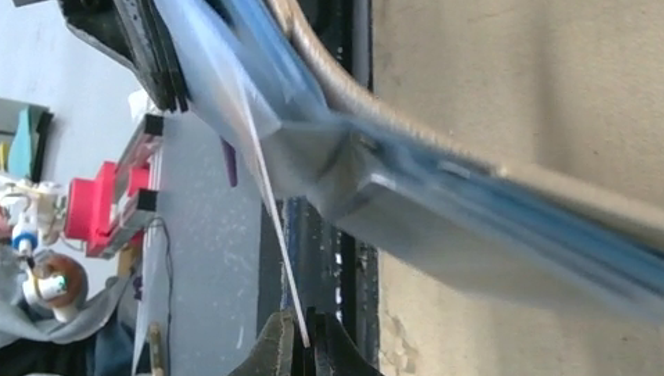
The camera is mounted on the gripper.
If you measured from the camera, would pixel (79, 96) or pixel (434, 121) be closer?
pixel (434, 121)
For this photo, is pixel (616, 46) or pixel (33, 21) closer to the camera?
pixel (616, 46)
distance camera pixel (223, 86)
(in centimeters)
12.2 cm
